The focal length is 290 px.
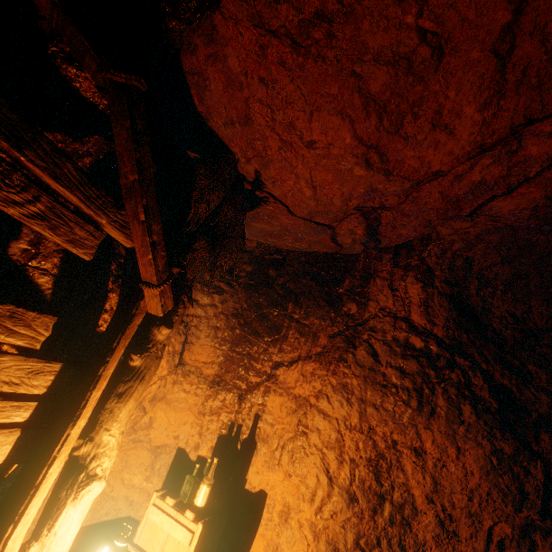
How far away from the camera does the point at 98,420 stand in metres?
2.51

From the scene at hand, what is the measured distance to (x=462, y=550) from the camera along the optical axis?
2.91m

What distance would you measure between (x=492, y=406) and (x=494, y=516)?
3.36 ft

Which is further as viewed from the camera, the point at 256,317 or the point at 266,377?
the point at 256,317

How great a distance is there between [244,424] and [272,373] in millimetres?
756

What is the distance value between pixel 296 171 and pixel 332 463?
10.5 ft

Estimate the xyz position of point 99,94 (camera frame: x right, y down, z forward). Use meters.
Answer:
(-1.28, -1.32, 2.08)

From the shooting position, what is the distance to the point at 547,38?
145cm

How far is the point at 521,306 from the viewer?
3.37 m

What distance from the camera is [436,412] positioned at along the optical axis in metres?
3.24

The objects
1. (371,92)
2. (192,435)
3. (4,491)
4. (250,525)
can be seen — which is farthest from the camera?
(192,435)

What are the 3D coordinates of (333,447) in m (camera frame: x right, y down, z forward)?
(0.65, 1.94, 3.28)

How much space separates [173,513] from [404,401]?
2.70 m

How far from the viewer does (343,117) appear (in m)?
2.29

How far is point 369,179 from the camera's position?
276 cm

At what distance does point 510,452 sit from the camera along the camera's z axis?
2.99 meters

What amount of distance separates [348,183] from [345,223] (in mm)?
749

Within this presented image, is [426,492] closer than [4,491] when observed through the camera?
No

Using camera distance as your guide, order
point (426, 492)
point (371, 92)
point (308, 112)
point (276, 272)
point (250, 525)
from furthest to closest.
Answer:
point (276, 272) > point (250, 525) > point (426, 492) > point (308, 112) > point (371, 92)

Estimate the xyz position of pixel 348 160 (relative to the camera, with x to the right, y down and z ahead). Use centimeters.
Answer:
(65, -104, 261)

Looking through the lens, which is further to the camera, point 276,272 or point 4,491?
point 276,272

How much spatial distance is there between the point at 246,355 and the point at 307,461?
1579mm

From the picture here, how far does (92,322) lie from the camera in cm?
259
